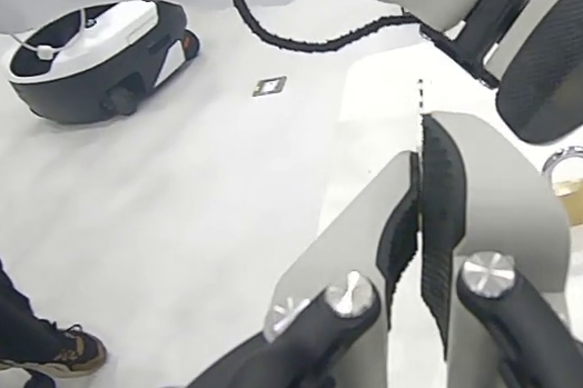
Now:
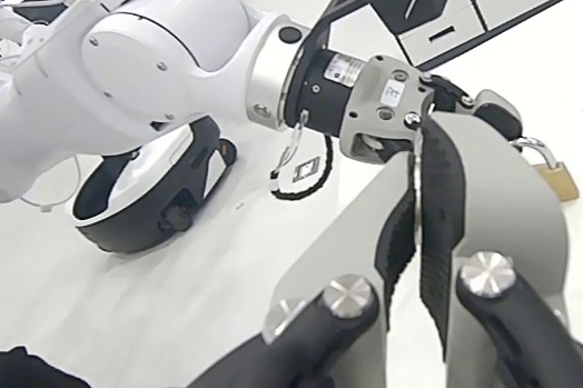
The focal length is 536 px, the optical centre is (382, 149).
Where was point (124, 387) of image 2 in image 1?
[32, 261]
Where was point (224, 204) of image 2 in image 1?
[174, 98]
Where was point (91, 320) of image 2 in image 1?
[9, 185]
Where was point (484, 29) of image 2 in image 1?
out of view
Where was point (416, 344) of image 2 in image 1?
[409, 332]
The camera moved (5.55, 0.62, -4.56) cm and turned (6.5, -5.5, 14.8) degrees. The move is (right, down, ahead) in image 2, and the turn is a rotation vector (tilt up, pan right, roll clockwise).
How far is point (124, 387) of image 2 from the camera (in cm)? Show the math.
Match in image 1: (32, 261)
Lens distortion: too large to triangulate
Estimated depth: about 166.5 cm
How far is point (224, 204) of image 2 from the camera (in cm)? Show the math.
Match in image 1: (174, 98)
Lens distortion: small
Corrected for the turn = (174, 98) rotated by (-6.5, 5.5, -14.8) degrees = (232, 206)
Shift in x = 232 - 224 = 8 px, too small to triangulate
Estimated depth: about 239.3 cm
